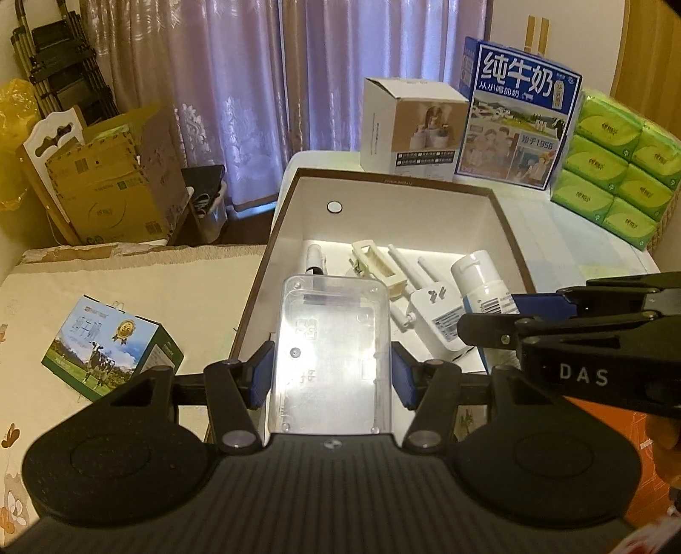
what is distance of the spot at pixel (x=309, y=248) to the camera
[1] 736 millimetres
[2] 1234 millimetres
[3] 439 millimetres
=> [3]
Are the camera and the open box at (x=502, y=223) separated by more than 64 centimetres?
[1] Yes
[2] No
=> [2]
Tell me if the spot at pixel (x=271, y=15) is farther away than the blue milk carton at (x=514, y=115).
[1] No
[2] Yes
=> [2]
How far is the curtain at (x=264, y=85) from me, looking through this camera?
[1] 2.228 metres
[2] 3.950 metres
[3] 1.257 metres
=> [3]
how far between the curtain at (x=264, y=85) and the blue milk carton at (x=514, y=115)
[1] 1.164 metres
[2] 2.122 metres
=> [1]
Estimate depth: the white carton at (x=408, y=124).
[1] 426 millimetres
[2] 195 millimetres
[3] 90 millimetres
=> [1]
